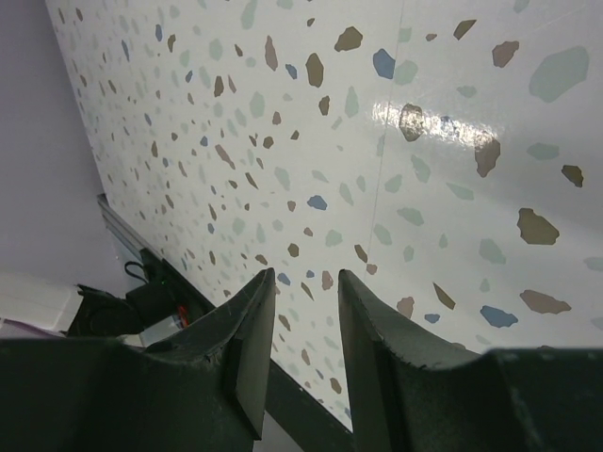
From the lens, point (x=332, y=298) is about 30.0 cm away.
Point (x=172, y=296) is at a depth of 56.1 cm.
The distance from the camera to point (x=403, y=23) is 17.2 cm.
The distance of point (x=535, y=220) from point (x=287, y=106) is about 16.5 cm.
